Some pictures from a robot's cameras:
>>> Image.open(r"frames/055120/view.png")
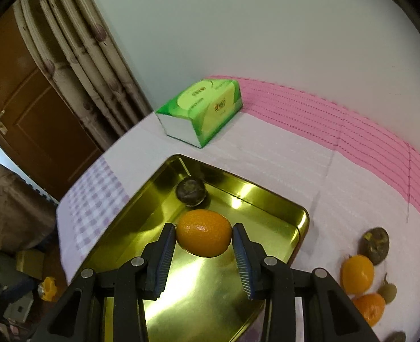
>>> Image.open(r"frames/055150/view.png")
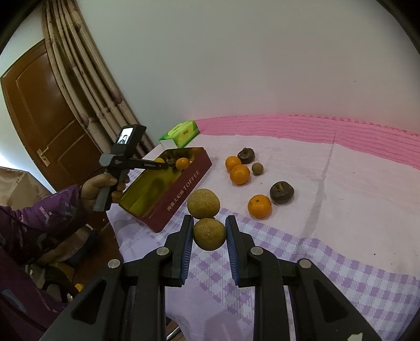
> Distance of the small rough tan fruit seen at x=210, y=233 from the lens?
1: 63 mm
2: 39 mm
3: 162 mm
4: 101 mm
4
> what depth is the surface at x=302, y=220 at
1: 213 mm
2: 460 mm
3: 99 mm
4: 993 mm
1
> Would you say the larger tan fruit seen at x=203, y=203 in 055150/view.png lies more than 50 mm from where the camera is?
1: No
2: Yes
2
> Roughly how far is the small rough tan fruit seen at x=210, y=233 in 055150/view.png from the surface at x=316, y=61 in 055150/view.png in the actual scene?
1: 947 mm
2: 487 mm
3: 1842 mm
2
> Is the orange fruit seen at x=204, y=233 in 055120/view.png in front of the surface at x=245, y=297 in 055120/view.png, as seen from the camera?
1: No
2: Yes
2
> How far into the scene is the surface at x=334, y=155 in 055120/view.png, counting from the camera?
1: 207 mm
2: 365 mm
1
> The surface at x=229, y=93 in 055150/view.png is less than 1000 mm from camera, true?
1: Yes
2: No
1
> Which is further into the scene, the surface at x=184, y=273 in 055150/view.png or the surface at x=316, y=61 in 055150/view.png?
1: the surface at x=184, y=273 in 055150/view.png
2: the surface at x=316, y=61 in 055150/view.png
2
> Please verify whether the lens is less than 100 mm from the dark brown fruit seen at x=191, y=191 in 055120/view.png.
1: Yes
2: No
2
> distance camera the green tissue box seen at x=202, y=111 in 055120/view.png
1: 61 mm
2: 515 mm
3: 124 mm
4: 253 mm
4
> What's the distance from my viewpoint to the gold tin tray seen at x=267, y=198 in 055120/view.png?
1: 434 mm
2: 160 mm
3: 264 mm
2
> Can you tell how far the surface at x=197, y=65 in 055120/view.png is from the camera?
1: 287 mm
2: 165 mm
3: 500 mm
3
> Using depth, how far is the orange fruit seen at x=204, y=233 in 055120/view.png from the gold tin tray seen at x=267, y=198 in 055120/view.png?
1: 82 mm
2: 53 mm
1
